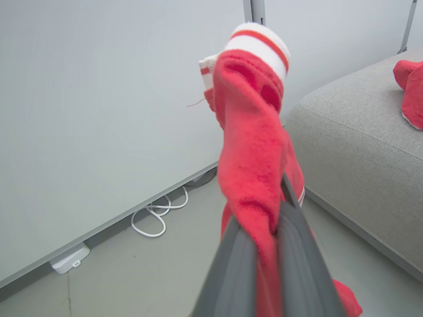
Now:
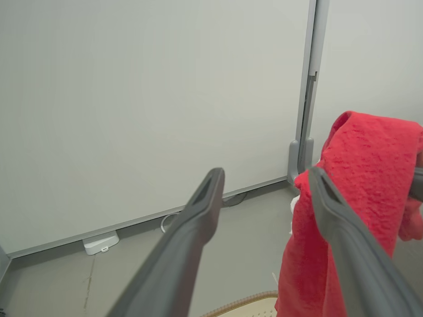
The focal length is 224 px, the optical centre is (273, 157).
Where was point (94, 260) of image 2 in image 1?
[68, 278]
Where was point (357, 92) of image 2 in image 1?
[311, 35]
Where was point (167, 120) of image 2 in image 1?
[95, 112]
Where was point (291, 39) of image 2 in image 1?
out of view
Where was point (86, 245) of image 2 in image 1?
[55, 265]
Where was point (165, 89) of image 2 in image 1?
[79, 75]
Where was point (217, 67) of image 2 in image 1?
[137, 33]
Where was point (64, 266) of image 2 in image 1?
[38, 292]
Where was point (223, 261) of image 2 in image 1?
[205, 244]
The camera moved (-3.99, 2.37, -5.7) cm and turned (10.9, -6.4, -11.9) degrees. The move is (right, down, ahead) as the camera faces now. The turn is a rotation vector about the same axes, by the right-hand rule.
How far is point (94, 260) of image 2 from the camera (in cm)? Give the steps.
In image 1: (68, 278)
Lens distortion: too large to triangulate
Depth: about 66.4 cm
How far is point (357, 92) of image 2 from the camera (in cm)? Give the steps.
In image 1: (311, 35)
Lens distortion: small
Without the rotation = (311, 35) rotated by (-10.9, 6.4, 11.9) degrees = (352, 95)
Disparity in x = 352 - 357 = -5 px, too small to triangulate
Depth: about 96.9 cm
